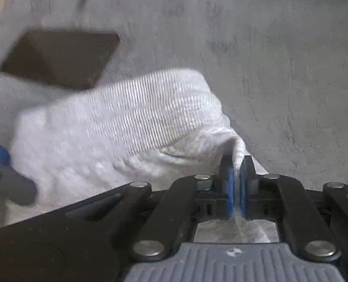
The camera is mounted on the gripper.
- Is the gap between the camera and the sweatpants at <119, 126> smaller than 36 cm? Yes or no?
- Yes
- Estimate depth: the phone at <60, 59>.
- 28.0 cm
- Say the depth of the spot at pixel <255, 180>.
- 10.3 cm
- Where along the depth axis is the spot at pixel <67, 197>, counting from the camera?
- 18.6 cm
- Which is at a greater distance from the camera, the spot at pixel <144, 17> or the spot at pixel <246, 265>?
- The spot at pixel <144, 17>
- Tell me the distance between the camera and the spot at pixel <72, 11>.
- 31.8 cm
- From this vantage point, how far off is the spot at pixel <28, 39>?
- 31.7 cm
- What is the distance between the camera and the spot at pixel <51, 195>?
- 19.2 cm
